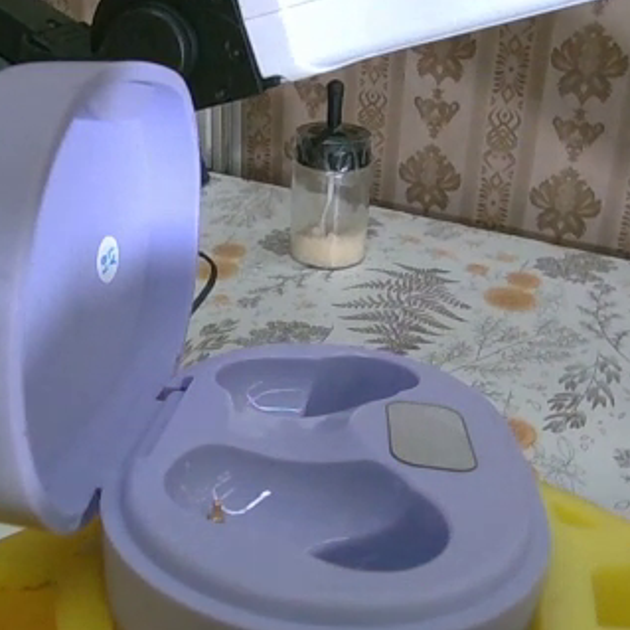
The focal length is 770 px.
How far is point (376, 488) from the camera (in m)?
0.069
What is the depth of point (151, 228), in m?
0.095
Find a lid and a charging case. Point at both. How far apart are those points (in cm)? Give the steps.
Lid: at (48, 291), depth: about 7.0 cm
Charging case: at (320, 514), depth: about 6.9 cm
Offset in the image plane: about 3.2 cm
Depth offset = 7.0 - 6.9 = 0.1 cm
Straight-line distance = sqrt(offset in the image plane^2 + depth offset^2) = sqrt(3.2^2 + 0.1^2) = 3.2 cm
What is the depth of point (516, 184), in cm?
76.9
